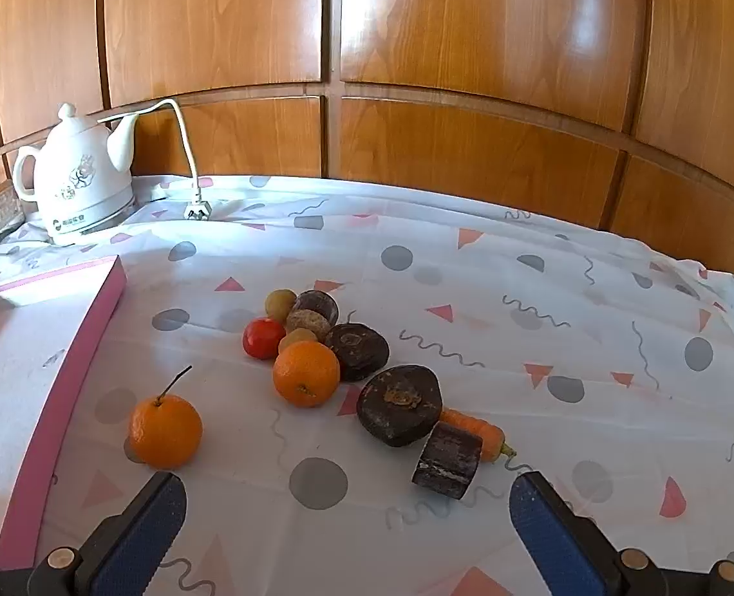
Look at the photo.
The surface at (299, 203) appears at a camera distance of 48cm.
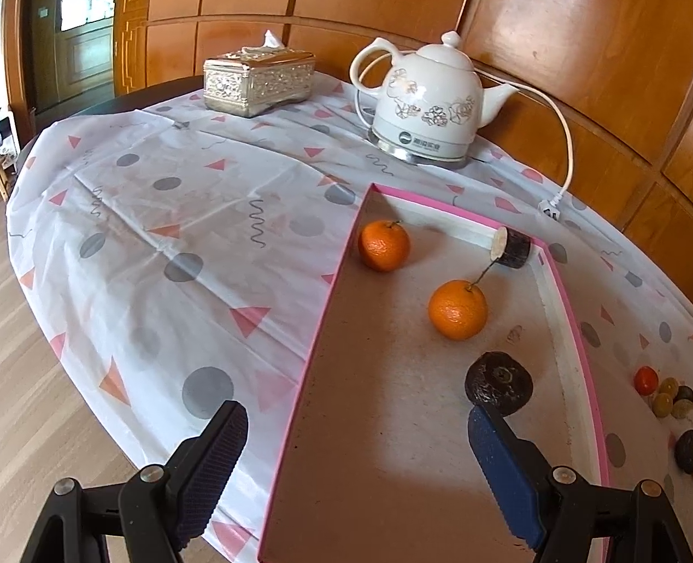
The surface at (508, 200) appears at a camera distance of 36cm.
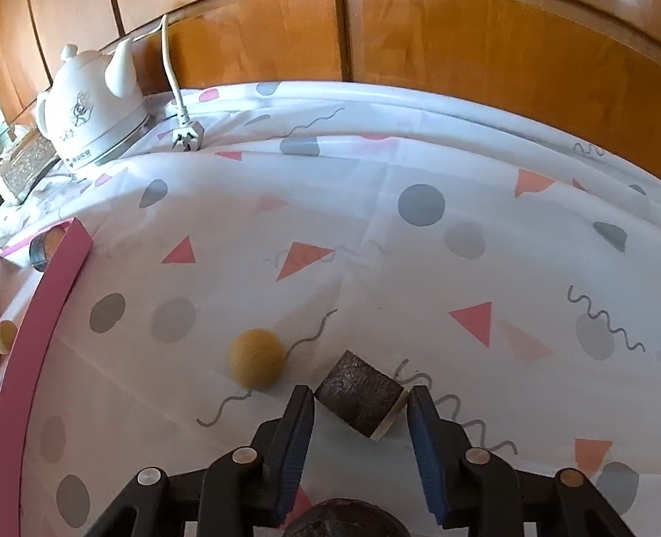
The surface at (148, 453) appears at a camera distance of 12cm.
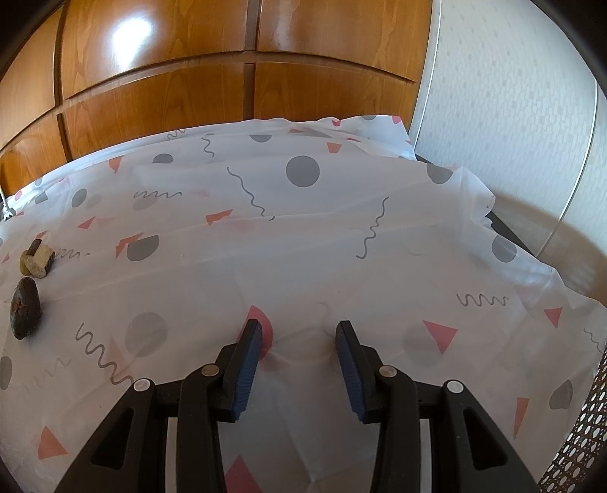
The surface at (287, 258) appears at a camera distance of 16cm.
